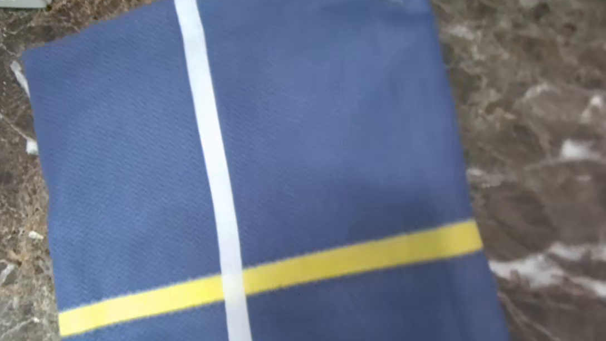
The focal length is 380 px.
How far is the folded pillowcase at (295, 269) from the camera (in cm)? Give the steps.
True span ≈ 16.4 cm
Edge pixels: (60, 327), (475, 226)
Span in the image = √((475 - 60)² + (327 - 226)²) = 427 px
Distance from the camera = focal length × true span / span in the image = 380 × 16.4 / 427 = 14.6 cm
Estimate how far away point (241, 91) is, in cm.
14.7
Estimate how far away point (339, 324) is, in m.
0.131
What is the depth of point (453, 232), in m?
0.128
